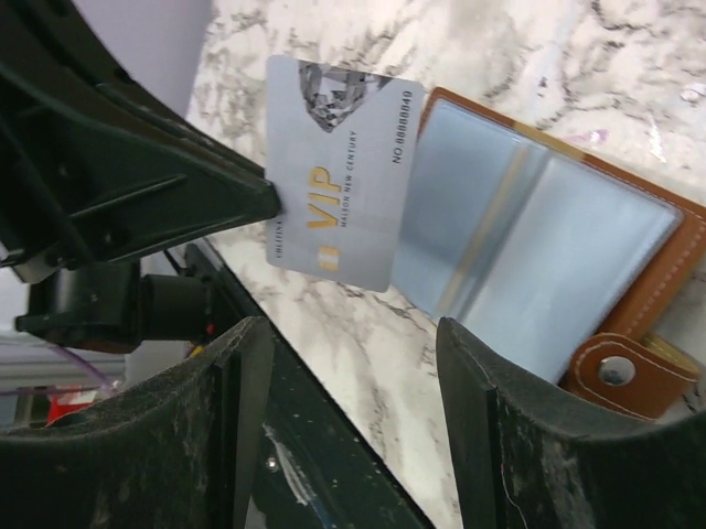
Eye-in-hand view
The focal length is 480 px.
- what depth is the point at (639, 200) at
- About 15.8 centimeters from the camera.
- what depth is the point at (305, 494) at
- About 31.8 centimeters from the camera.
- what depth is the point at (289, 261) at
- About 19.9 centimeters from the camera.
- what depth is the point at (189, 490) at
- About 8.3 centimeters from the camera.
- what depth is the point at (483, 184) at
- About 21.5 centimeters from the camera.
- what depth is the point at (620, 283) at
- About 15.9 centimeters from the camera.
